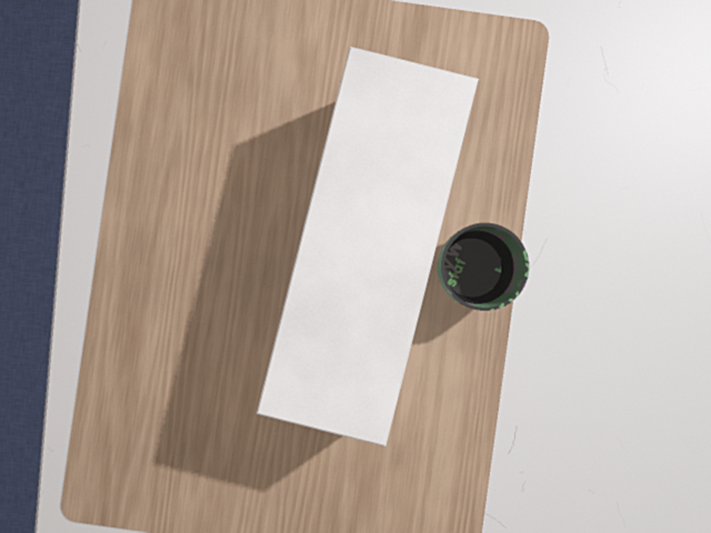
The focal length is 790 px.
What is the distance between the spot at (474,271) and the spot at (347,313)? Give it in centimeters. 12
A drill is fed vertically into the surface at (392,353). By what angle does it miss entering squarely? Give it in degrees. 0
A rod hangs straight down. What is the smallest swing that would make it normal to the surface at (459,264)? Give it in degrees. 0
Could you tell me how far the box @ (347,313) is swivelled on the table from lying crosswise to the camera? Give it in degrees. 76
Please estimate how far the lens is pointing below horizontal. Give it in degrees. 89
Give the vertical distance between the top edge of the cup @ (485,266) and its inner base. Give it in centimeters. 5
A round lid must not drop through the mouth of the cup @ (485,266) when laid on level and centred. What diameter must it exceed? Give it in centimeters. 4
